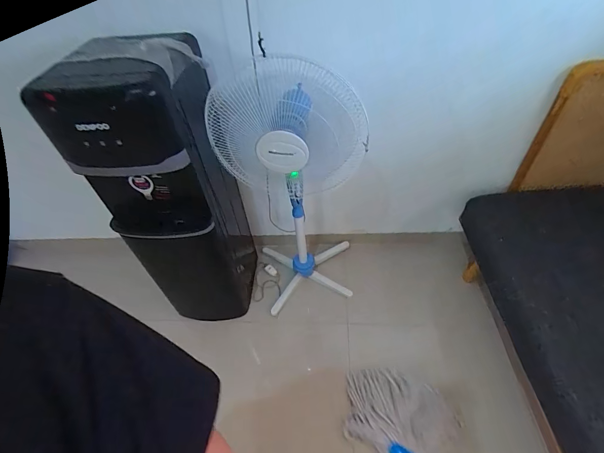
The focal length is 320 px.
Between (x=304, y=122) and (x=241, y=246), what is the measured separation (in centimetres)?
91.8

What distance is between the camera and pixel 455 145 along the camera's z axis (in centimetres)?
115.7

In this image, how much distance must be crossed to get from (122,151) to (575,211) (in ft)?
4.946

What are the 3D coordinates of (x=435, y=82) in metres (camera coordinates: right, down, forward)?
(0.369, -0.398, 0.878)

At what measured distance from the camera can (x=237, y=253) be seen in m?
1.613

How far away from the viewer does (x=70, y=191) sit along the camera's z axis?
955 mm

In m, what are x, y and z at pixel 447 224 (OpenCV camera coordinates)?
(0.694, -0.008, 1.515)

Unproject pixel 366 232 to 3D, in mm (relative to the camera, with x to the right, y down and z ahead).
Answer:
(330, 30, 1625)

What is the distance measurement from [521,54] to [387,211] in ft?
2.500

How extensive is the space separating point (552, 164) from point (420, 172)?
0.481 meters

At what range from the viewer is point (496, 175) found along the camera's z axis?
4.171 ft

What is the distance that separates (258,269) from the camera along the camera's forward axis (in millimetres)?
1593

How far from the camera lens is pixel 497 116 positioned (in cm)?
106.0

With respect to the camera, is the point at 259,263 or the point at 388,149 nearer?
the point at 388,149

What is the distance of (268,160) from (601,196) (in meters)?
1.251

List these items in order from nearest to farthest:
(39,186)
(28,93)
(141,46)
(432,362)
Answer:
(28,93) → (141,46) → (39,186) → (432,362)

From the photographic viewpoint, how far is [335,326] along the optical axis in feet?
4.738

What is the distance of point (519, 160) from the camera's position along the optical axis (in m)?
1.217

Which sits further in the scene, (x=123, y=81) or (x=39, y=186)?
(x=39, y=186)

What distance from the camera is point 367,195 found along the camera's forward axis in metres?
1.455

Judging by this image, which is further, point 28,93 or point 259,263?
point 259,263

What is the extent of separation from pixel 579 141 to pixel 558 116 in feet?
0.464

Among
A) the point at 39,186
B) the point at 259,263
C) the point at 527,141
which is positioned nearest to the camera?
the point at 39,186
